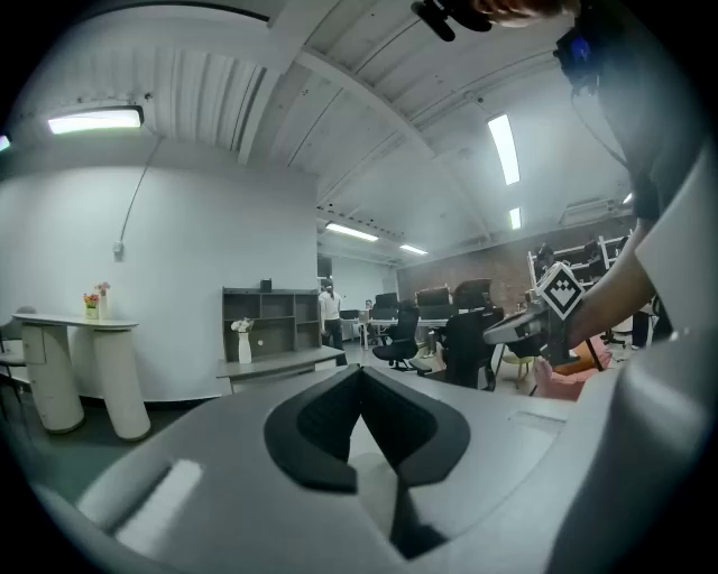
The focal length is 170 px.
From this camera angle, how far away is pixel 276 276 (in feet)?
5.284

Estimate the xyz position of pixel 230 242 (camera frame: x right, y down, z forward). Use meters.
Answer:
(-1.201, -0.403, 1.341)

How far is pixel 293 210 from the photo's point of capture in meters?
1.825

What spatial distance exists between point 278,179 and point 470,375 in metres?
2.602

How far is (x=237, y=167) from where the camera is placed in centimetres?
139.5

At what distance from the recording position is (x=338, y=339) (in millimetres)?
3022

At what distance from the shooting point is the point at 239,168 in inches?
55.58

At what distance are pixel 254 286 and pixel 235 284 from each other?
177 millimetres

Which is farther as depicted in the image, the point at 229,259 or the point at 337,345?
the point at 337,345

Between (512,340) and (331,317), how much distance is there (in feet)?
9.298

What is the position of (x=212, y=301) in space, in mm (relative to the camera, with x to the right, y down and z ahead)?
(-1260, 134, 1192)

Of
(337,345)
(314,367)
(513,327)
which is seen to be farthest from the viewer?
(337,345)

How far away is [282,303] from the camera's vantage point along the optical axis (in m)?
1.594

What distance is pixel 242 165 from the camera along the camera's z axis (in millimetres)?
1436

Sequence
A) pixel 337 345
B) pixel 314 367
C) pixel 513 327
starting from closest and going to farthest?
1. pixel 513 327
2. pixel 314 367
3. pixel 337 345

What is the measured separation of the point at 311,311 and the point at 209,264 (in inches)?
43.27

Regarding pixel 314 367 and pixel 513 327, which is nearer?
pixel 513 327

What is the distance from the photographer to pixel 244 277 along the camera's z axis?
1398mm

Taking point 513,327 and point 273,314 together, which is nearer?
point 513,327

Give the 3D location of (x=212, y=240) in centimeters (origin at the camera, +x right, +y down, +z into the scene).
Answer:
(-132.8, -41.1, 123.1)

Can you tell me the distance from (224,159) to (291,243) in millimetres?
1248

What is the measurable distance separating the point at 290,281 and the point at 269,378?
0.968 metres

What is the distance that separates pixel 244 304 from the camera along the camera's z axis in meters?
1.352
